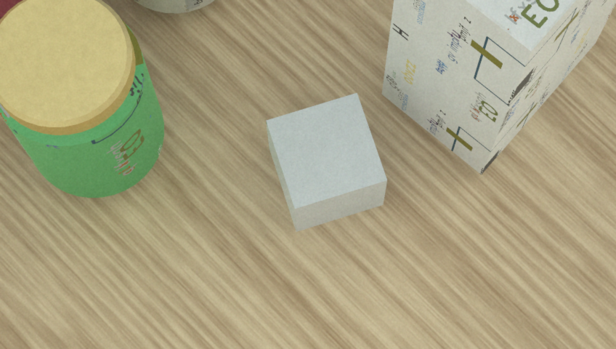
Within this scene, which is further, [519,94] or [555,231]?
[555,231]

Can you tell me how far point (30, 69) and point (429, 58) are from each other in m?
0.17

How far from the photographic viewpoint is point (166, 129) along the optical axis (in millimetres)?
709

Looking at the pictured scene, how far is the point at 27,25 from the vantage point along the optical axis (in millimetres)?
604

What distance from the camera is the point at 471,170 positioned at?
2.303 ft

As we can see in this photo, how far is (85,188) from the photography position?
2.220 ft

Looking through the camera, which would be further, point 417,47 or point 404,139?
point 404,139

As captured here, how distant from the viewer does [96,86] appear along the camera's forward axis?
0.60 m

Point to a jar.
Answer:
(78, 95)

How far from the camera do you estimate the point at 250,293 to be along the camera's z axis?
26.99 inches

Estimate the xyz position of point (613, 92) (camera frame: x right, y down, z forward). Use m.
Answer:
(0.154, -0.041, 0.712)

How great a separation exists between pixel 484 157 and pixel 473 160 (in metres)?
0.02

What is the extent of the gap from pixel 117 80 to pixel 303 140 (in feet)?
0.34

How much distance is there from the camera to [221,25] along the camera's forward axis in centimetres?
72.4

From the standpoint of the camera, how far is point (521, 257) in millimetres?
690

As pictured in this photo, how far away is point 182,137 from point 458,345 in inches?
6.75

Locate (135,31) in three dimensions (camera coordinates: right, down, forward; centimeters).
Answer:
(-8.9, -7.3, 72.4)

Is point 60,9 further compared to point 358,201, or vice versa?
point 358,201
